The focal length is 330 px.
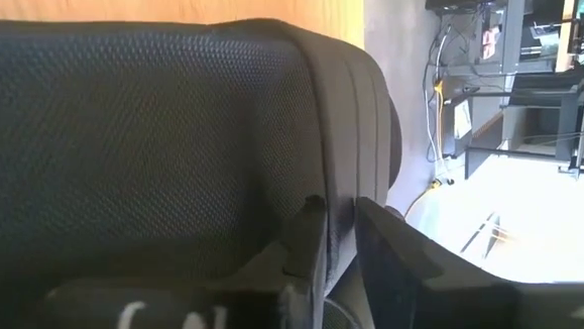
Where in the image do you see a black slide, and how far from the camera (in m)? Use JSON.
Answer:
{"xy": [161, 131], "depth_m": 0.091}

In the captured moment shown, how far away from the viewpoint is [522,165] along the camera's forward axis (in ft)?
10.27

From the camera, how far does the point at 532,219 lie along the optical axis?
3329mm

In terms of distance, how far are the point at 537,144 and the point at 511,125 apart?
31.8cm

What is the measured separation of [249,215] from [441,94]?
2866 mm

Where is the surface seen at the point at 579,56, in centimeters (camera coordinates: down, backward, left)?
(-76.3, -222.5, -202.3)

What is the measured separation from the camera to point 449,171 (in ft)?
9.64

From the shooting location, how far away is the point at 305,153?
0.12m

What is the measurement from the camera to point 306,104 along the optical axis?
0.387 feet

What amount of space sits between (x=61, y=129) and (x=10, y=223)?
0.080ft

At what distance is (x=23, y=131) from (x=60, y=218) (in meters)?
0.02

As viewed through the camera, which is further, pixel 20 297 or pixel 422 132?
pixel 422 132

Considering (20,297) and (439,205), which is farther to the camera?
(439,205)

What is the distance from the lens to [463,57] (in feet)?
8.50

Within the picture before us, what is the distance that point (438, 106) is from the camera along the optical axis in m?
2.63

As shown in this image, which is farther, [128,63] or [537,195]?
[537,195]

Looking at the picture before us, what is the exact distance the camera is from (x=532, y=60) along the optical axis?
2.34 meters

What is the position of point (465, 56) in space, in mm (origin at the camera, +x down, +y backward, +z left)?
(-872, -2581, -1395)
